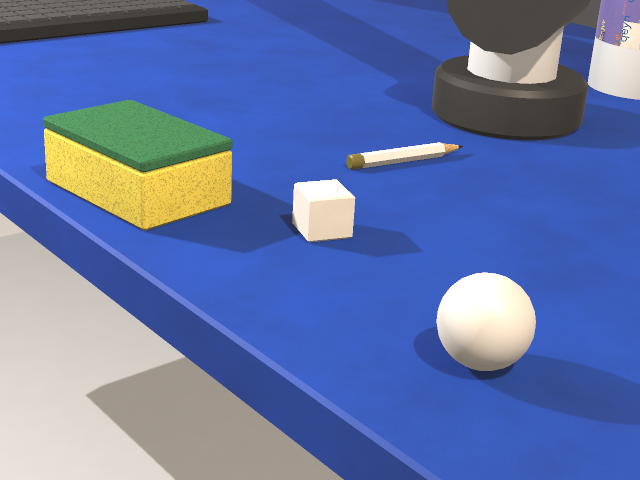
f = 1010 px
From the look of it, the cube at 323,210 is 52 centimetres from the camera.
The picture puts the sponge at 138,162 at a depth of 51 centimetres.
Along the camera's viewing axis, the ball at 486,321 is 39 centimetres out.
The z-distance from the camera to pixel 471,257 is 52 centimetres.
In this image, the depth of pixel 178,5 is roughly 98 centimetres.
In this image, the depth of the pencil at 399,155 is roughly 64 centimetres.
